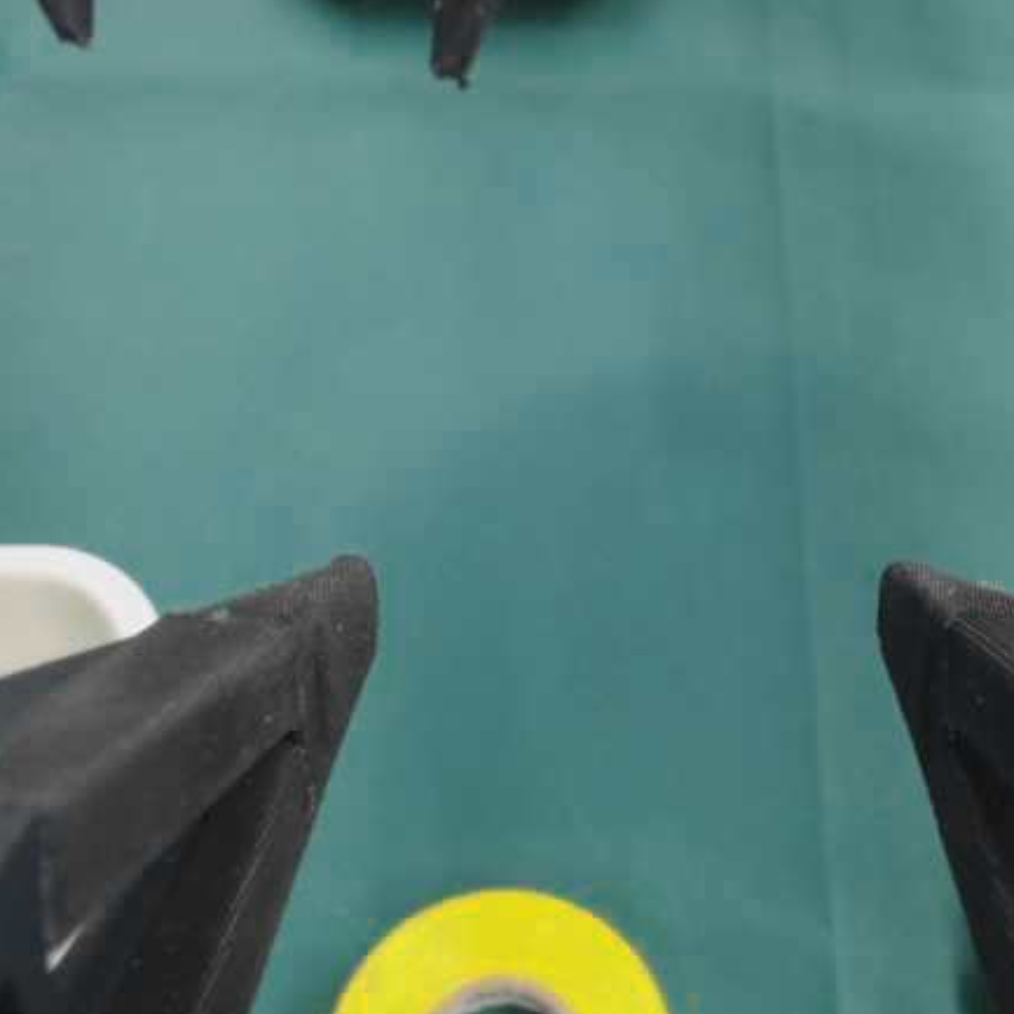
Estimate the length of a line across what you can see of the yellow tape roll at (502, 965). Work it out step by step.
Real size ≈ 6.5 cm
Edge pixels: (357, 964), (647, 964)
Size in the image = 647 − 357 = 290 px
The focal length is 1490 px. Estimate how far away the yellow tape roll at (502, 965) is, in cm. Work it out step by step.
Depth = focal length × real size / size in the image = 1490 × 6.5 / 290 = 33.4 cm
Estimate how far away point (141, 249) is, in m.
0.442
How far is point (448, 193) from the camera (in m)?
0.456
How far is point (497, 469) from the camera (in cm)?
41.3
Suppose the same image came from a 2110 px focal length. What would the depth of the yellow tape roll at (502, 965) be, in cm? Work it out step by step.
Depth = focal length × real size / size in the image = 2110 × 6.5 / 290 = 47.3 cm
